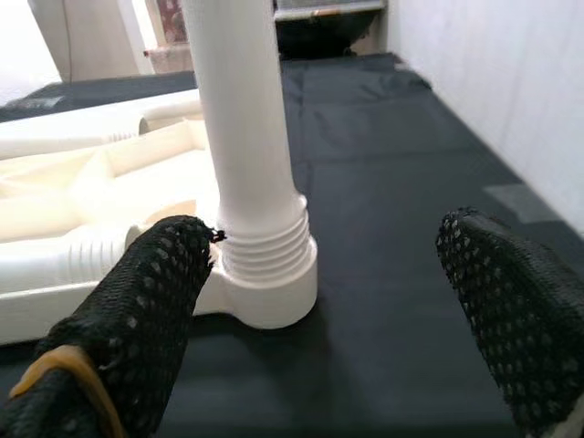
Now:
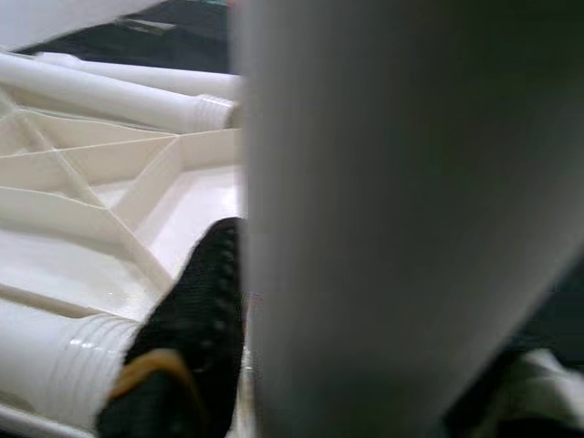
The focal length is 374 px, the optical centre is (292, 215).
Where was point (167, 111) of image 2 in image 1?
[83, 134]
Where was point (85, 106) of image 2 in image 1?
[6, 153]
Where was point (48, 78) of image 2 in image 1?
out of view
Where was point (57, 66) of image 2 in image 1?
out of view
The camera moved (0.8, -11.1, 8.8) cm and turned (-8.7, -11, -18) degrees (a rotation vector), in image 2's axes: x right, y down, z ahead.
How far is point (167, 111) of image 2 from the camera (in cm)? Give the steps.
Same point in image 1: (83, 134)
Lens distortion: small
With the camera's turn undone = (83, 134) rotated by (8.7, 11, 18) degrees = (201, 32)
Disparity in y = 32 - 111 = -79 px
Pixels from centre = 32 - 215 = -183 px
Depth = (focal length * move down - pixels from centre * move ahead) / disparity = (374 * (-11.1) - (-183) * 8.8) / (-79) = (-4151.4 - (-1610.4)) / (-79) = -2541 / (-79) = 32.2 cm
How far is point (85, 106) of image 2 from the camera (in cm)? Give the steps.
Same point in image 1: (6, 153)
Lens distortion: small
With the camera's turn undone = (6, 153) rotated by (8.7, 11, 18) degrees = (132, 33)
Disparity in y = 33 - 106 = -73 px
Pixels from centre = 33 - 215 = -182 px
Depth = (focal length * move down - pixels from centre * move ahead) / disparity = (374 * (-11.1) - (-182) * 8.8) / (-73) = (-4151.4 - (-1601.6)) / (-73) = -2549.8 / (-73) = 34.9 cm
